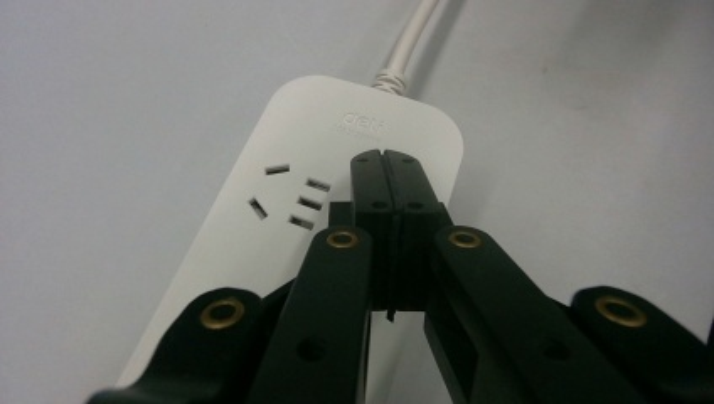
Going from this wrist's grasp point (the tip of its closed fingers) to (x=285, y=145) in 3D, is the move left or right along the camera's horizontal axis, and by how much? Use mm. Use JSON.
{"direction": "left", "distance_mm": 28}

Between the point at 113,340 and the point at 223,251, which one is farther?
the point at 113,340

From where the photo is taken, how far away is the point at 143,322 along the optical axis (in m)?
0.132

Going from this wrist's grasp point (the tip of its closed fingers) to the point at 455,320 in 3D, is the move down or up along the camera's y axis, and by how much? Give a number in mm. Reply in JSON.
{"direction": "down", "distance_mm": 27}

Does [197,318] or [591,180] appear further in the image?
[591,180]

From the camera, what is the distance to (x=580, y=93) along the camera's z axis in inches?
6.23

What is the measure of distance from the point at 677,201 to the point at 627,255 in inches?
1.25

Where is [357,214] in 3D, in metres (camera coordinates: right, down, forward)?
(0.000, 0.003, 0.081)

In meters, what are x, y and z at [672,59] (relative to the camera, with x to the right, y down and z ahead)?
(0.141, -0.064, 0.162)

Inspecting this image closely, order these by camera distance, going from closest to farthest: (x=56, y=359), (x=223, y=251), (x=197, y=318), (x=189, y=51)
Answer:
(x=197, y=318)
(x=223, y=251)
(x=56, y=359)
(x=189, y=51)

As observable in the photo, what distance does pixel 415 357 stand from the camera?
4.85 inches

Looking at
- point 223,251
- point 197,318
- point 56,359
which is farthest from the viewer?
point 56,359

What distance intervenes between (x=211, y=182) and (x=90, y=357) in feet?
0.247

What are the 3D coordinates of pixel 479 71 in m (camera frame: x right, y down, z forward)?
(0.055, -0.059, 0.165)

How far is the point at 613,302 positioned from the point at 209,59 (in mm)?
183

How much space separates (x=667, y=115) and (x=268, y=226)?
168 mm

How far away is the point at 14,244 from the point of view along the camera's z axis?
0.476 feet

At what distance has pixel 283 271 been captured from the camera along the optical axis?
0.106m

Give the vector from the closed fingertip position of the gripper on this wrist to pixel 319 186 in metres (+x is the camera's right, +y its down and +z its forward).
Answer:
(-0.017, -0.001, 0.009)

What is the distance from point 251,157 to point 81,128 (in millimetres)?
103

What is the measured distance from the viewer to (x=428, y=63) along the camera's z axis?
0.552ft

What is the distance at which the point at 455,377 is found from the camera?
68mm

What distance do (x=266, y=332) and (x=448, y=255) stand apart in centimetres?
3.6

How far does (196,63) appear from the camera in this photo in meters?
0.175

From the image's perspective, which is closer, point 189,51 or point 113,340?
point 113,340

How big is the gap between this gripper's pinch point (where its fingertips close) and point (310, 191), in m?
0.020

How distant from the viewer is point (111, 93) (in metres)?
0.171
